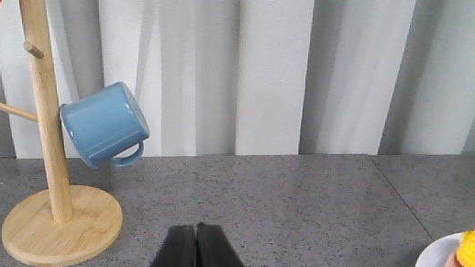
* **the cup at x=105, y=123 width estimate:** 3 inches.
